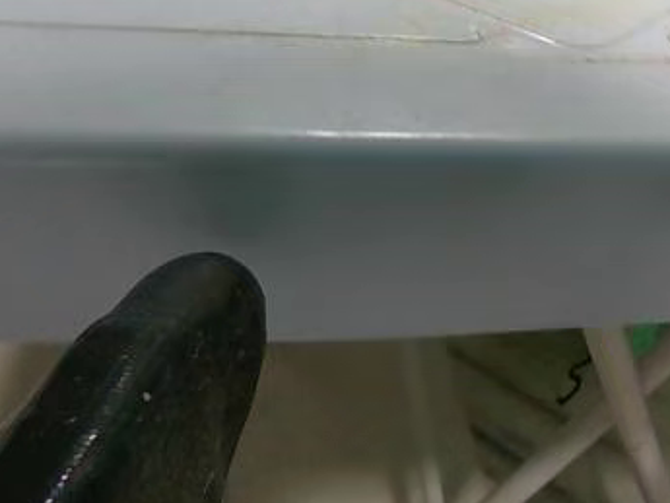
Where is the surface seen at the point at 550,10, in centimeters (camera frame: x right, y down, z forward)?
(4.3, -4.8, 15.3)

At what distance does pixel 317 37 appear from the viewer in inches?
5.44

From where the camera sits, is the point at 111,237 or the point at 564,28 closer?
the point at 111,237

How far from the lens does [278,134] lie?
11.6 cm

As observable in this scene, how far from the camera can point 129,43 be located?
13.3 cm

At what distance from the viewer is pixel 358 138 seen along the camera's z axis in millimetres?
117

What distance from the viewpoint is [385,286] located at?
0.130 metres

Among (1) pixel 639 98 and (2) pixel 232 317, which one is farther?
(1) pixel 639 98

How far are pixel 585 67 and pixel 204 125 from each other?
68mm

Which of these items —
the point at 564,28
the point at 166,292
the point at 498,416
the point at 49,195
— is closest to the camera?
the point at 166,292

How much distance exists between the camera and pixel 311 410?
0.900 m

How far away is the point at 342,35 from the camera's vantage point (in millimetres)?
140

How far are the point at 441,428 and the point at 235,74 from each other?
79.6cm

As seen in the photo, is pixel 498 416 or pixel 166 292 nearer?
pixel 166 292

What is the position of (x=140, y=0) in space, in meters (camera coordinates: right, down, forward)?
(-0.034, -0.044, 0.144)

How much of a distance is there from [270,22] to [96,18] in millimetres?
29

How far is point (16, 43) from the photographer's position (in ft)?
0.431

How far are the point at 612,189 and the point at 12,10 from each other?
0.103 meters

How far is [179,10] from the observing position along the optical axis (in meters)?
0.143

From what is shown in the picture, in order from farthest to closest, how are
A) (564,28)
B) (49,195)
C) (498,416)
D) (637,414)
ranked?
(498,416)
(637,414)
(564,28)
(49,195)

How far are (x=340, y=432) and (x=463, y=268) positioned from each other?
780 mm

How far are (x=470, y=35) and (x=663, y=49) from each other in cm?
3.8

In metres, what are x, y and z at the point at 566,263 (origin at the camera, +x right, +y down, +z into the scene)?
(0.039, 0.002, 0.129)
